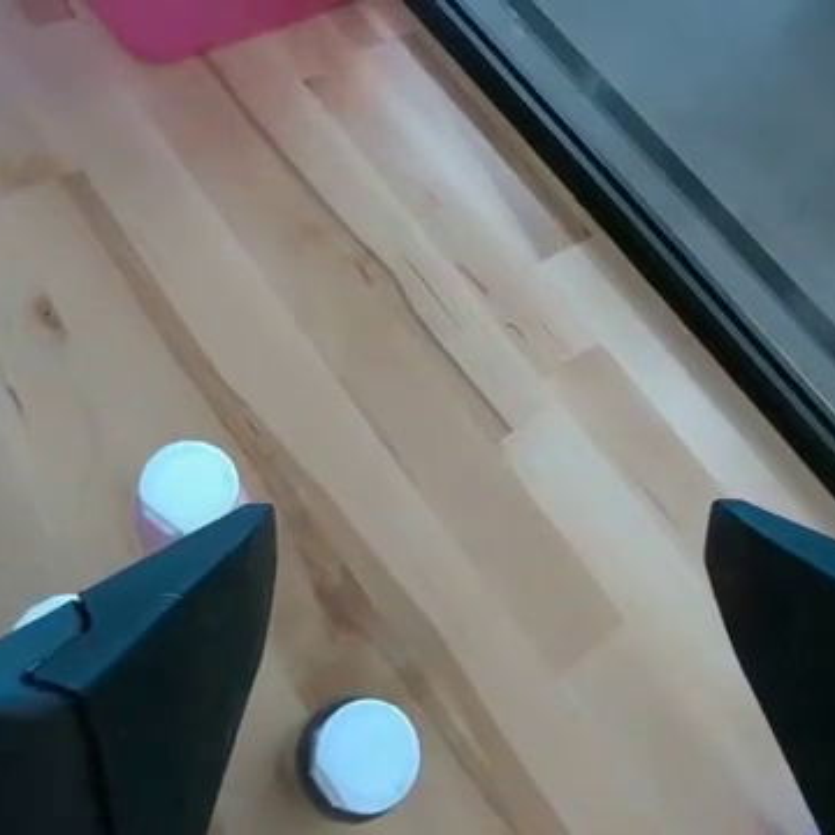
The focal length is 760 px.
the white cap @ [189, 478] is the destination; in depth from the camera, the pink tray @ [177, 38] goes closer
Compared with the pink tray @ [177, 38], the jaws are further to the right in the image.
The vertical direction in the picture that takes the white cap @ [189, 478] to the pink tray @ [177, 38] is up.
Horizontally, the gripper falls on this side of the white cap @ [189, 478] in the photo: right
